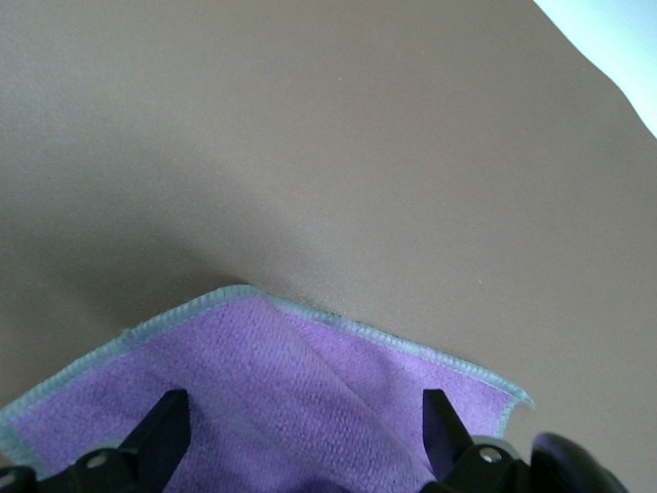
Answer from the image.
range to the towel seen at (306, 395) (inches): 6
